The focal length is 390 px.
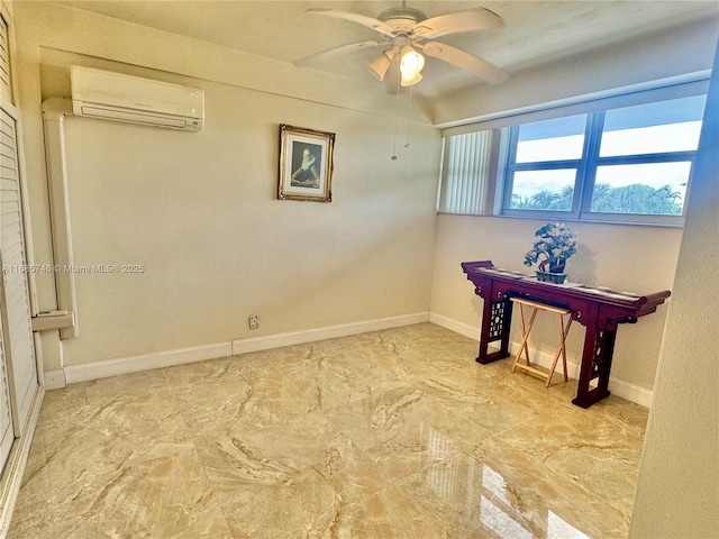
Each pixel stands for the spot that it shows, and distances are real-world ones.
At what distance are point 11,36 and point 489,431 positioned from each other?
3585mm

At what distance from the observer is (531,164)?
344 centimetres

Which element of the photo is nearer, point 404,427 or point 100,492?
point 100,492

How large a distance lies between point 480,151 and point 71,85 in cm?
328

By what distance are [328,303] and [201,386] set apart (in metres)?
1.41

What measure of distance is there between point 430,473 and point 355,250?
7.51 ft

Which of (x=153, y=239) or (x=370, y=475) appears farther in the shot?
(x=153, y=239)

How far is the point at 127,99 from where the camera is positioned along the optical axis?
245 centimetres

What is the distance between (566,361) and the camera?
3061mm

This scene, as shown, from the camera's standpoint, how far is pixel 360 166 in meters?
3.70

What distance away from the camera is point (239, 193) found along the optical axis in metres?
3.11

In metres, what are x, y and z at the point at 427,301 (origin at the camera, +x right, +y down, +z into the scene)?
(0.78, 0.37, 4.45)

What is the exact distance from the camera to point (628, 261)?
9.04 ft

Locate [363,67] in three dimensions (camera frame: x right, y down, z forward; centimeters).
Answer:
(3, -167, 320)

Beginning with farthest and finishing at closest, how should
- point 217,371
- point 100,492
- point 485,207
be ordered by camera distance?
1. point 485,207
2. point 217,371
3. point 100,492

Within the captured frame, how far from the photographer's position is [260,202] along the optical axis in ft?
10.6

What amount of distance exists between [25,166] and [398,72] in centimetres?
227

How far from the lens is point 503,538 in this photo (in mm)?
1538

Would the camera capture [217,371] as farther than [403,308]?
No

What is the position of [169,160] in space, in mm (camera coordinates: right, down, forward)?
(-1375, -791, 2791)

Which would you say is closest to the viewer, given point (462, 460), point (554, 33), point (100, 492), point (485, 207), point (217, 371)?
point (100, 492)

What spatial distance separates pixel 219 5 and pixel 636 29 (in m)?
2.50

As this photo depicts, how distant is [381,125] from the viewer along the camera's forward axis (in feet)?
12.3
